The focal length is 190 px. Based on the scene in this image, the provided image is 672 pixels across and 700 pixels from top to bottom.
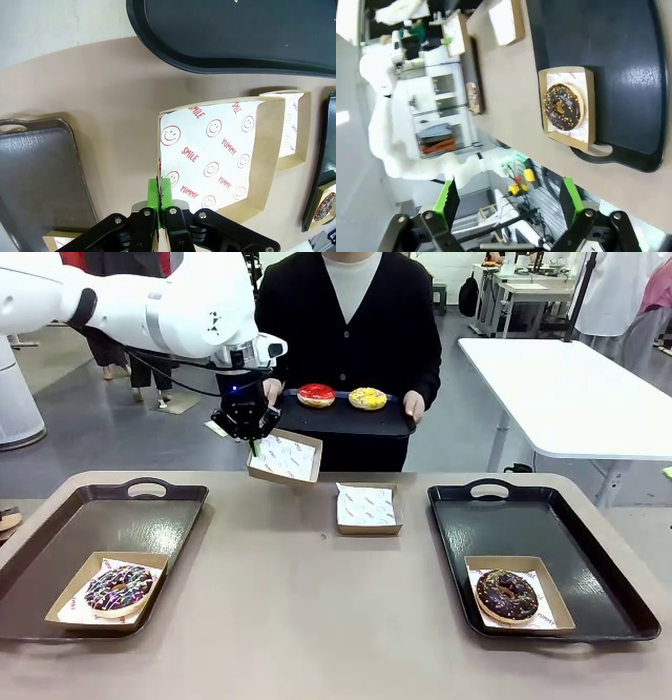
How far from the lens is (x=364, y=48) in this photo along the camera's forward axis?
3.273 meters

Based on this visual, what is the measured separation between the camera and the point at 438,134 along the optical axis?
4.146m

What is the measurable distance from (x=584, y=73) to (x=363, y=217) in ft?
10.851

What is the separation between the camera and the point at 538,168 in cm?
84.1

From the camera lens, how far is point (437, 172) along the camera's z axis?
942mm

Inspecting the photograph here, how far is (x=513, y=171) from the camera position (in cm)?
105.1

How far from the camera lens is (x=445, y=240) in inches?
2.88

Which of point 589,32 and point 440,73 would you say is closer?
point 589,32

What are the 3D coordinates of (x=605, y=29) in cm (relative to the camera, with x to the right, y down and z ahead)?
(15.7, -16.1, 24.4)

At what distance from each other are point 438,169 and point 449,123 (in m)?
3.421

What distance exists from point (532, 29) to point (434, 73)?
13.466 feet

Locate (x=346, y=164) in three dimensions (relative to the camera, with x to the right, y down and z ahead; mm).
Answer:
(-2412, 524, 2120)

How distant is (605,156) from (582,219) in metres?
0.239

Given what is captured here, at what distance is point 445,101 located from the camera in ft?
13.623

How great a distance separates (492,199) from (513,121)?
4463mm

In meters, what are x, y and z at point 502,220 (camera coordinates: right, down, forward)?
(-0.025, 0.600, 1.171)

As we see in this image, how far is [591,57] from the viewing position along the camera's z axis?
29.0 cm

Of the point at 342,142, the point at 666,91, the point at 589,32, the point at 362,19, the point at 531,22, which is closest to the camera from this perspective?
the point at 666,91

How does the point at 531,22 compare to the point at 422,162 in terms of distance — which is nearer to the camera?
the point at 531,22

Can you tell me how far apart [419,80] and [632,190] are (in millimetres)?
4369

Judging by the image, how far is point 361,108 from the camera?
3.185 meters

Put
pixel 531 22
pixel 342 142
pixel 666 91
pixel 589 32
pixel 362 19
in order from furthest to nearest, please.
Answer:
pixel 362 19 > pixel 342 142 > pixel 531 22 > pixel 589 32 > pixel 666 91
